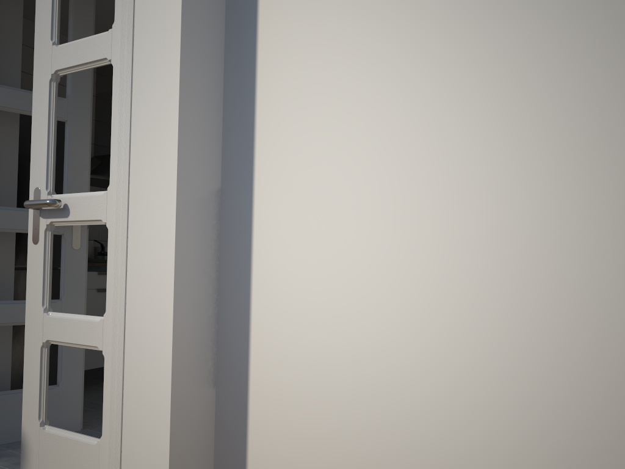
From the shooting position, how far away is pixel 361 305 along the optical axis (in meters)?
1.55

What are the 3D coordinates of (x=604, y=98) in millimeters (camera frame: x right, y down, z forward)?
(683, -369, 1266)

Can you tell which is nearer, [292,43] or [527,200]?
[527,200]

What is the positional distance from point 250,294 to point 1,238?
1.62 m

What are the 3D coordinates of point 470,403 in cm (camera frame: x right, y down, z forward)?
(41, 38, 140)

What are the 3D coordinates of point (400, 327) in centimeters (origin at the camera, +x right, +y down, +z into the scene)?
(24, 20, 149)

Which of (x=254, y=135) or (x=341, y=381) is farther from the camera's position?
(x=254, y=135)

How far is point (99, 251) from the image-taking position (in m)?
4.06

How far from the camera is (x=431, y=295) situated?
1456 mm

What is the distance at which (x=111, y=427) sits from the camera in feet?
5.75

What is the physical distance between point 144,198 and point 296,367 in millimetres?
713

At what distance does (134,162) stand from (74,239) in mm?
1195

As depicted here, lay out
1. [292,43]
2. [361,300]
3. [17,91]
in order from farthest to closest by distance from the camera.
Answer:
[17,91], [292,43], [361,300]

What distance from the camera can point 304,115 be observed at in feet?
5.47

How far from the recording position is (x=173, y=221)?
1.64 m

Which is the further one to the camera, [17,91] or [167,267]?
[17,91]

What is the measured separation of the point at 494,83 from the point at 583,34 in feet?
0.73

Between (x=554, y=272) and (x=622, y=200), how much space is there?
8.7 inches

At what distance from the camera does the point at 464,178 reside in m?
1.42

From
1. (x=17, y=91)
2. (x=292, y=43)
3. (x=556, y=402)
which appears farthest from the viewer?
(x=17, y=91)

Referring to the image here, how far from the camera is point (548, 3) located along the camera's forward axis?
1.33 m

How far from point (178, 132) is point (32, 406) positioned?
121cm

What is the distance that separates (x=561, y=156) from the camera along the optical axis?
51.5 inches
